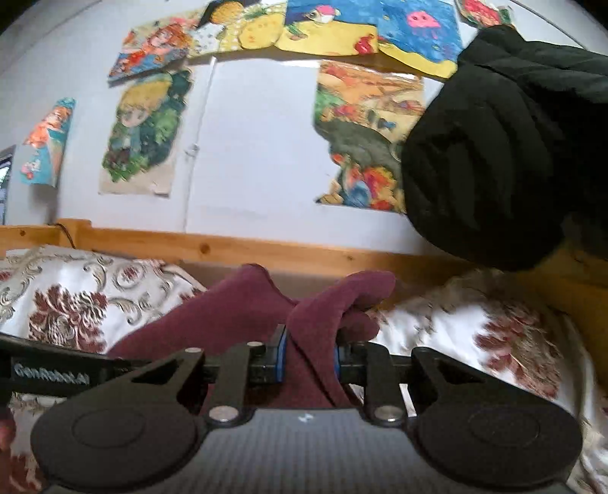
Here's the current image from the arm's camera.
I want to know how far the floral satin bedspread at (76,300) is from the camera. (Unit: cm) Format: JSON
Answer: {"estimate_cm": 35.8}
What's the camera depth reading for the white wall at (258,152), in cm? Format: JSON
Answer: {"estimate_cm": 58.8}
Are the camera and the wooden bed rail at (236,249) more than 30 cm apart? Format: JSON
Answer: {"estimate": true}
Distance to pixel (395,71) exceeds distance to pixel (417,139) by how much, in cm? Format: JSON
Answer: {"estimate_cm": 23.3}
Say the depth of pixel (367,34). (Unit: cm) Format: JSON
Answer: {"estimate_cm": 52.8}
Tell me the distance from the camera to pixel (364,167). (Unit: cm) Format: JSON
Answer: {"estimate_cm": 57.7}
